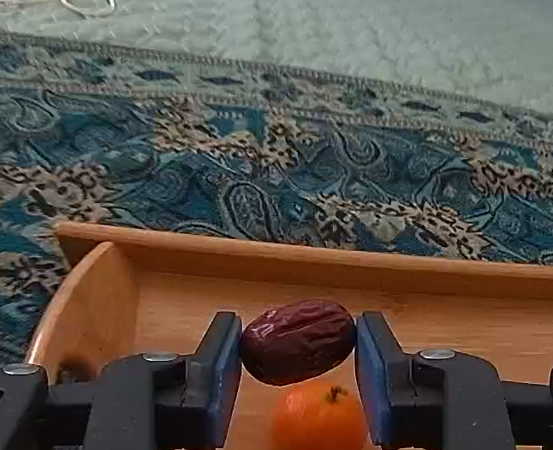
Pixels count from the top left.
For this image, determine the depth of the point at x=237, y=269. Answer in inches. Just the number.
12.2
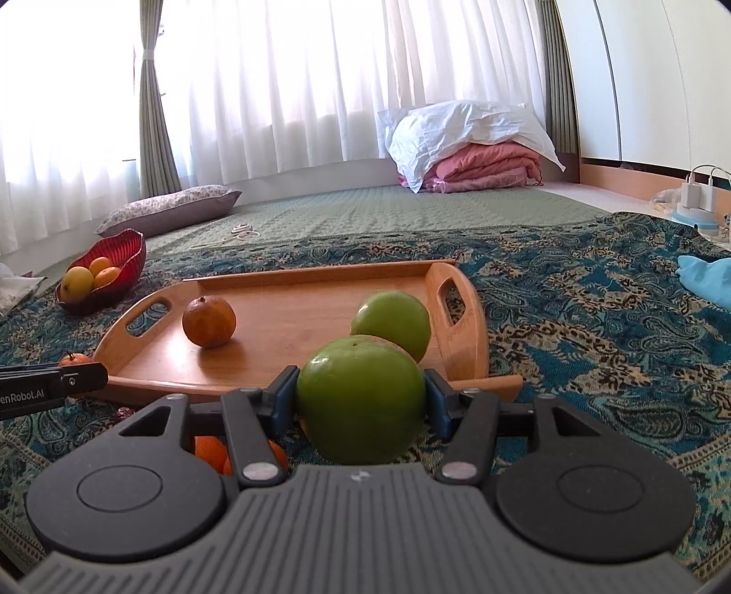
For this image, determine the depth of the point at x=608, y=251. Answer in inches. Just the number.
18.0
